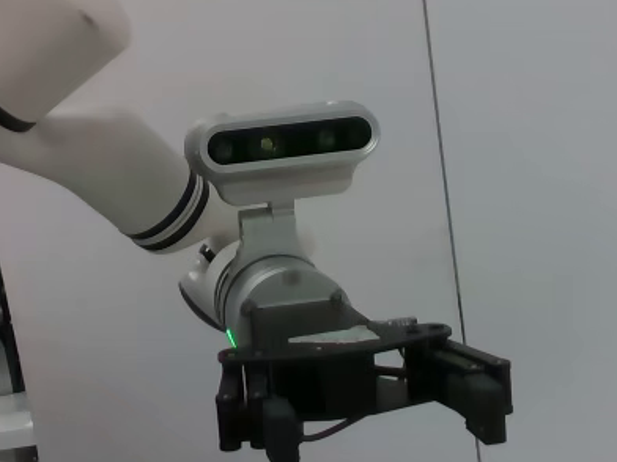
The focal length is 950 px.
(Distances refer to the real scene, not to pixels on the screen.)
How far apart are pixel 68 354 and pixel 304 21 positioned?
0.360 meters

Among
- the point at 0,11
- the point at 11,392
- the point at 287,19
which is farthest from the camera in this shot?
the point at 11,392

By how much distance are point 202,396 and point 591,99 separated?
43.2cm

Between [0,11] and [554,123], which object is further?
[554,123]

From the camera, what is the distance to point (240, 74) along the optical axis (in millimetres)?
819

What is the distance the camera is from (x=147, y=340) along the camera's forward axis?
85.1 cm

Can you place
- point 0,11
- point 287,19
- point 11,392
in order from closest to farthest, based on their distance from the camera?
point 0,11, point 287,19, point 11,392

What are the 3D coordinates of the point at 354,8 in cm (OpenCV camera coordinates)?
(3.9, -18.9, 81.5)

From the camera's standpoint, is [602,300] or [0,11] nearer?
[0,11]

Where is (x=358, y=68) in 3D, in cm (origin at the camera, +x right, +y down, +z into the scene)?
(4.3, -14.0, 82.3)

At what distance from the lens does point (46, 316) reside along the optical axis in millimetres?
845

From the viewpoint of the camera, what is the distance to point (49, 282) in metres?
0.841

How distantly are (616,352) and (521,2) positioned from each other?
323mm

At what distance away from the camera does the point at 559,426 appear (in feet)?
2.869

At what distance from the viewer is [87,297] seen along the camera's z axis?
0.844 m

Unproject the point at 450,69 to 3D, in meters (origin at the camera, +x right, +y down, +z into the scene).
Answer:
(0.123, -0.139, 0.826)

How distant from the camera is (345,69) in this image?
82.2 cm

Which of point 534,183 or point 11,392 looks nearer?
point 534,183

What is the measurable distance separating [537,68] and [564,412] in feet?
1.022

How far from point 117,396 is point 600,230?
457mm

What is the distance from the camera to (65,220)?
833 mm

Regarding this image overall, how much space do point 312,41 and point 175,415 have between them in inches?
14.00

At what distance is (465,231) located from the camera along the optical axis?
0.846m
